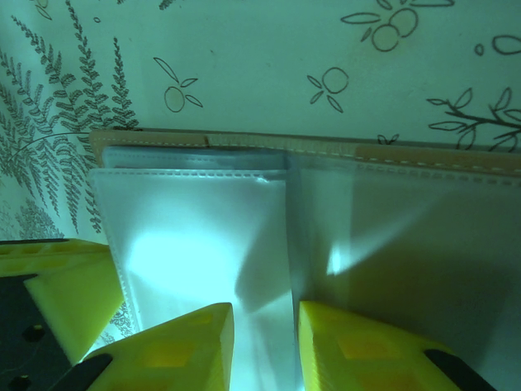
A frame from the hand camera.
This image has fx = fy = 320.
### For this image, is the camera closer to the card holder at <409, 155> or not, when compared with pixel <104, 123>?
yes

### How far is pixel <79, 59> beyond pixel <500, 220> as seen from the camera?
60 mm

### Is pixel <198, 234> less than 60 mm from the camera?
no

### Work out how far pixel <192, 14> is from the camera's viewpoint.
86 mm

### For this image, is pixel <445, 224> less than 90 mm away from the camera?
yes

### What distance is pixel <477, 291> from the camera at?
67 mm

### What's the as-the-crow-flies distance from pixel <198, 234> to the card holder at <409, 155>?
64 mm

